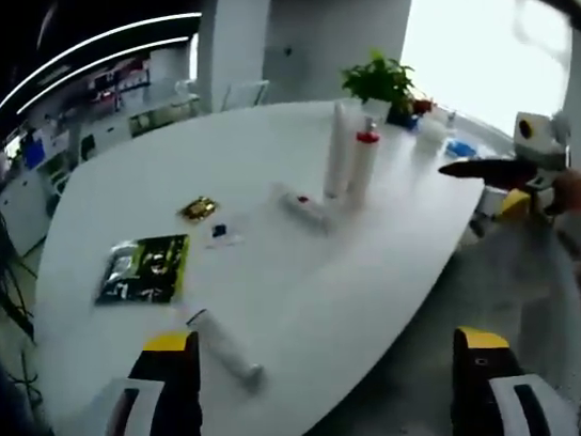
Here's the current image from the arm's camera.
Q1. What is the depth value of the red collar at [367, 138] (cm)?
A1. 32.9 cm

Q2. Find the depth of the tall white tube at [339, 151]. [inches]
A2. 12.3 in

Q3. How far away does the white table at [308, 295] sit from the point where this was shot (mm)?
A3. 251 mm

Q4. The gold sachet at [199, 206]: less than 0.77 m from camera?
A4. yep

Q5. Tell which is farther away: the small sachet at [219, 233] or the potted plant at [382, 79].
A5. the potted plant

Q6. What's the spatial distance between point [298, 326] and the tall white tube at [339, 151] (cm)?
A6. 23.9 cm

